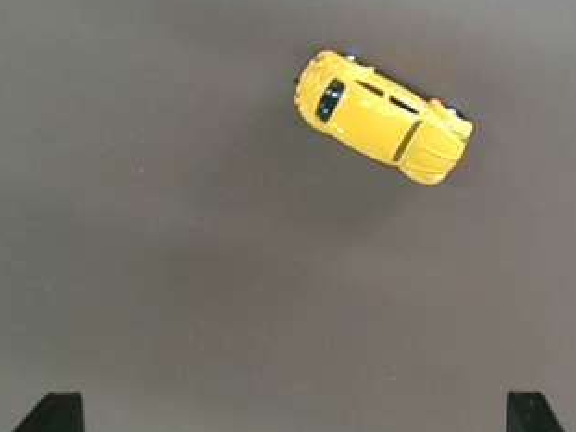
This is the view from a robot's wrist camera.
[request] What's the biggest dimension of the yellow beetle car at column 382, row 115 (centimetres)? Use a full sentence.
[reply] Measured along its longest side, the yellow beetle car at column 382, row 115 is about 11 cm.
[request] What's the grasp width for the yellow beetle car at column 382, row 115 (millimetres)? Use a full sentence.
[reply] The breadth of the yellow beetle car at column 382, row 115 is about 46 mm.
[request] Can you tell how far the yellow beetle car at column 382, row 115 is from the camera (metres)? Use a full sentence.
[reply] The yellow beetle car at column 382, row 115 is at a depth of 0.40 m.
